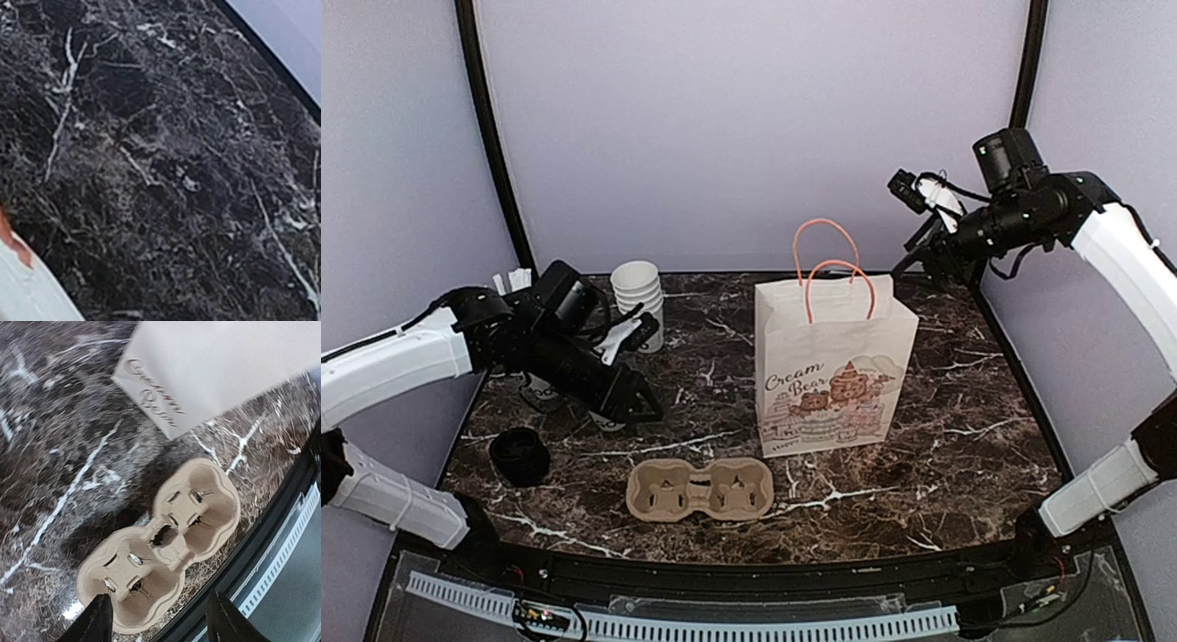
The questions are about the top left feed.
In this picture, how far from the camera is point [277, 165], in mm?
539 mm
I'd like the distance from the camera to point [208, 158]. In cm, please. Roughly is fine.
52 cm
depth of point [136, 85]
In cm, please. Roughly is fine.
54 cm
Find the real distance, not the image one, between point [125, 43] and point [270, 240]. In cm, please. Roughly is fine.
23 cm
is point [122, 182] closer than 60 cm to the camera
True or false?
true
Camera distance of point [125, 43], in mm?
558 mm
